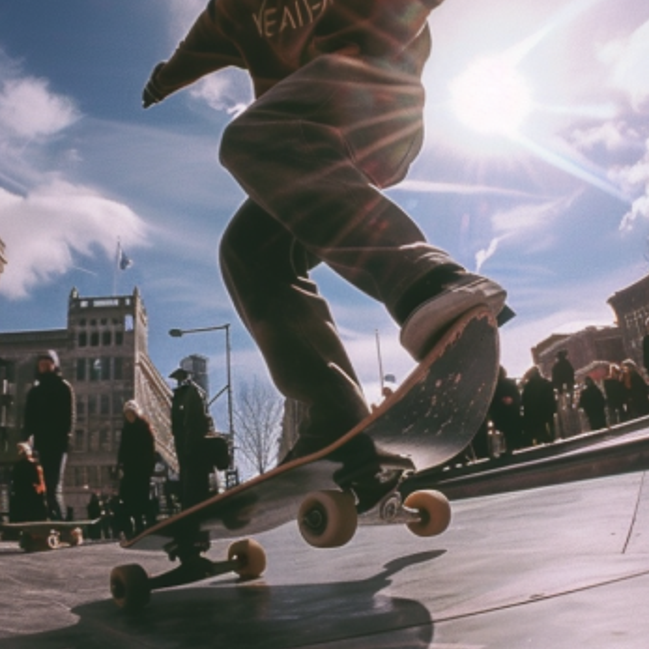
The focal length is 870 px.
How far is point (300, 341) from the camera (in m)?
1.817
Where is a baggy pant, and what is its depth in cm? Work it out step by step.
Position in the image: (322, 219)
Endpoints: (311, 421), (341, 55)
Size in the image = sqrt((341 - 311)^2 + (421 - 55)^2) = 367 px
True size ≈ 73.5 cm
Distance from the camera = focal length * true size / size in the image = 870 * 73.5 / 367 = 174.2 cm
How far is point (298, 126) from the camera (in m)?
1.665
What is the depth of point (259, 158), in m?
1.675
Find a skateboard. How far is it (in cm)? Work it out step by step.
Position in the image: (339, 474)
Endpoints: (122, 605), (496, 376)
Size in the image = sqrt((496 - 122)^2 + (605 - 376)^2) = 439 px
True size ≈ 82.4 cm
Distance from the camera = focal length * true size / size in the image = 870 * 82.4 / 439 = 163.3 cm
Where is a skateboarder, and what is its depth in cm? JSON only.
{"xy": [345, 101], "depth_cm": 174.4}
